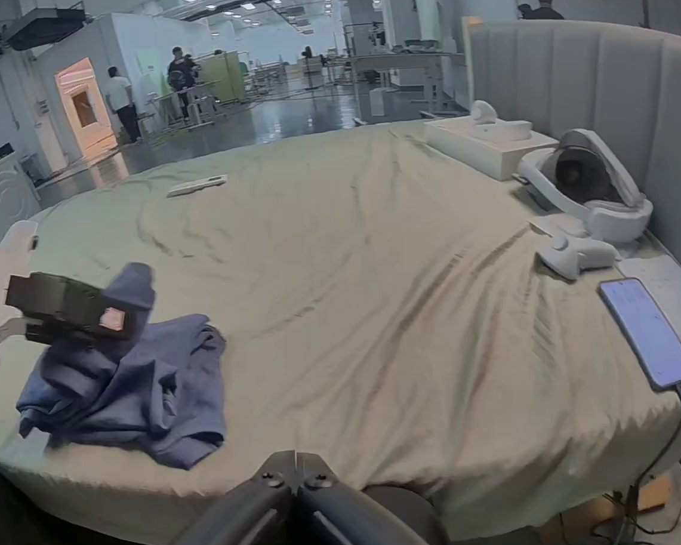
In this picture, how far from the camera is the point at (564, 473), in centimeters? Answer: 22.2 cm.
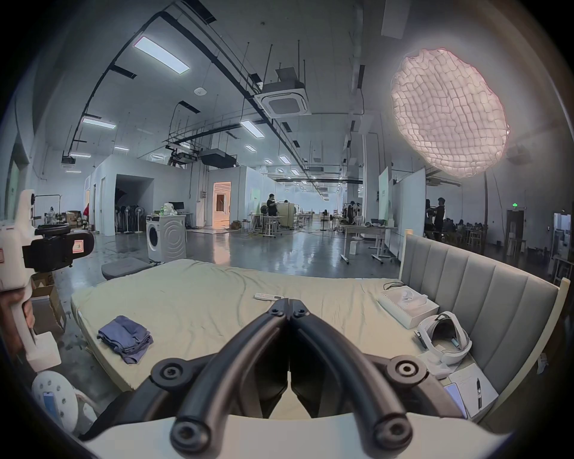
In this picture, how far from the camera is the point at (171, 238), in centimeters? Answer: 251.5 cm.
